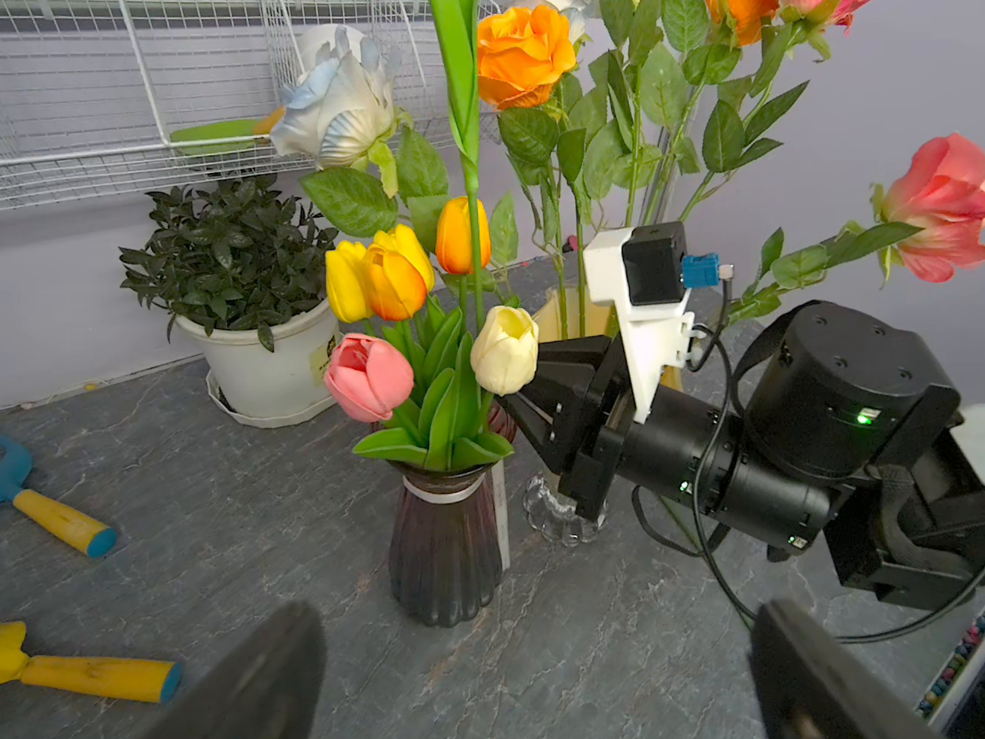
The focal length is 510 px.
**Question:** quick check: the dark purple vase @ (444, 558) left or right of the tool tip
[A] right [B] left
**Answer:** [B] left

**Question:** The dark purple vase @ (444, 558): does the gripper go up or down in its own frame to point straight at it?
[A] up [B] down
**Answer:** [B] down

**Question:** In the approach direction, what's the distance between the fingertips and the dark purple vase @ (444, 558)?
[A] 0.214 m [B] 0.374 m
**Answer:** [A] 0.214 m

